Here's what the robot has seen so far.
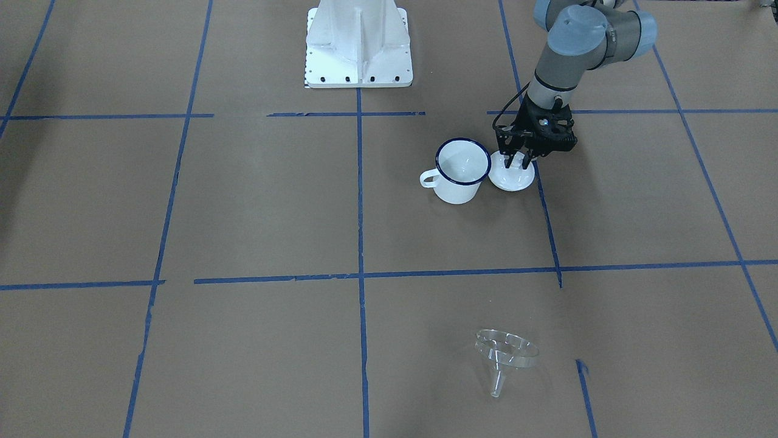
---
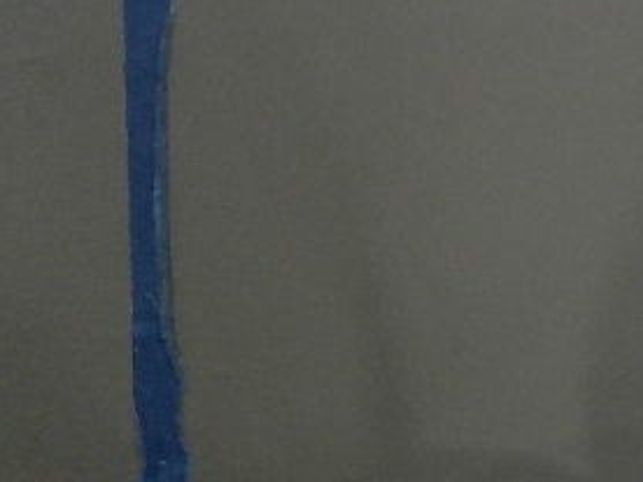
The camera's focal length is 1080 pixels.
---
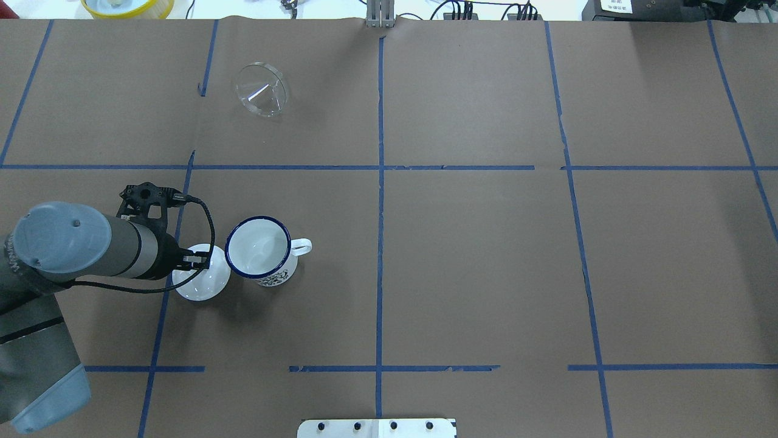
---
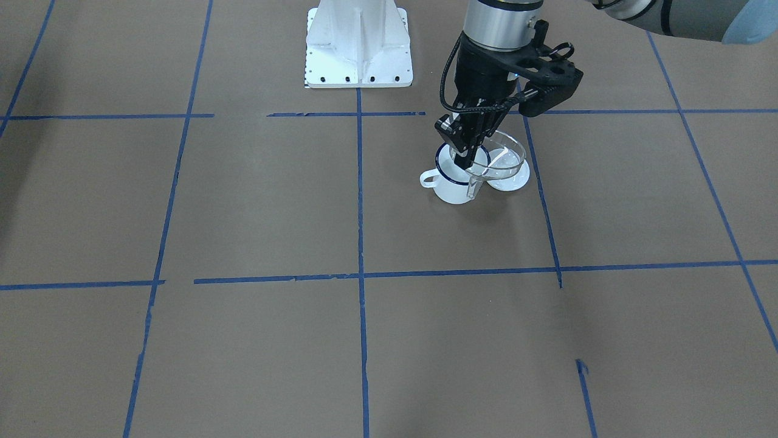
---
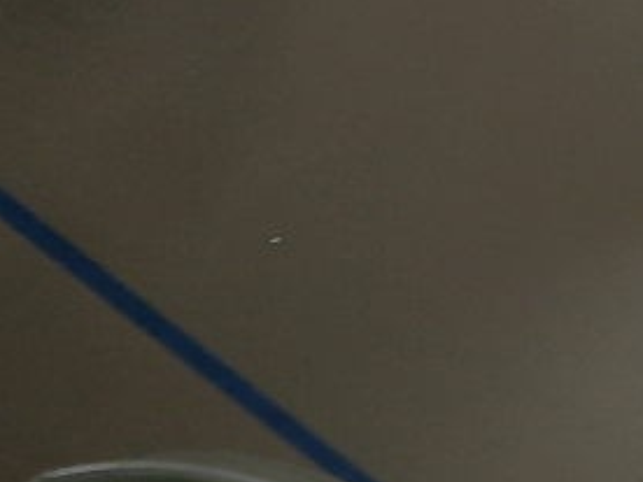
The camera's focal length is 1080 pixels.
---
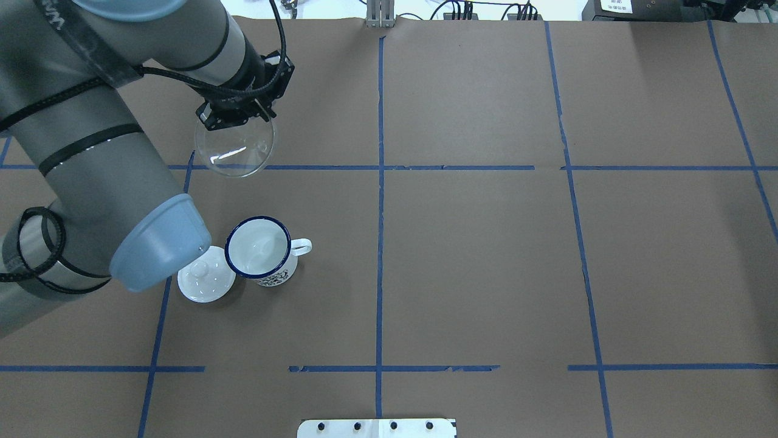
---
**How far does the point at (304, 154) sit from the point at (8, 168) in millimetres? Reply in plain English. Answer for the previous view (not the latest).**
The distance of the point at (8, 168) from the point at (304, 154) is about 121 millimeters.

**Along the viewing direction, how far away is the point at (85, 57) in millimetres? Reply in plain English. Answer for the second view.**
The point at (85, 57) appears at a camera distance of 222 millimeters.

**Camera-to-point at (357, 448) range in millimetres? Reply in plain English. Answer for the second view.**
The camera sees the point at (357, 448) at a depth of 203 millimeters.

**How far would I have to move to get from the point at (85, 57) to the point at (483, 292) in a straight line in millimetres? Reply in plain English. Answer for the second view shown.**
A string stretched from the point at (85, 57) to the point at (483, 292) would measure 91 millimeters.

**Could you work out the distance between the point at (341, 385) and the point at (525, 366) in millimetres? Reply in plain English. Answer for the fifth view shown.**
The direct distance between the point at (341, 385) and the point at (525, 366) works out to 88 millimeters.

